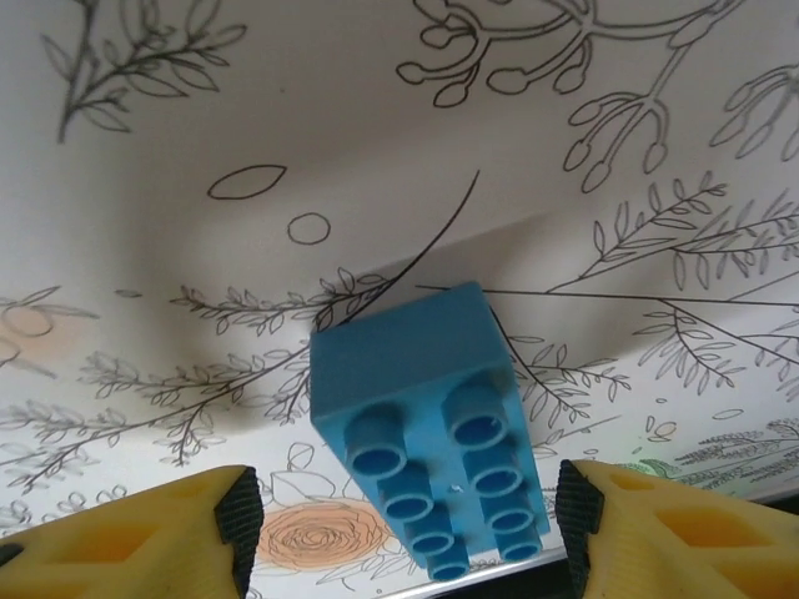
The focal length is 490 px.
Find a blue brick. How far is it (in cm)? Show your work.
Position in the image: (431, 426)
Opposite edges: (347, 470), (523, 411)
Apparent size = sqrt((523 - 347)^2 + (470 - 411)^2) = 186 px
Actual size ≈ 3.0 cm
Depth = focal length * actual size / apparent size = 490 * 3.0 / 186 = 7.9 cm
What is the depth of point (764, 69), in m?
0.068
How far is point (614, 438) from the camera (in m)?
0.125
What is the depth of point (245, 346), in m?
0.087
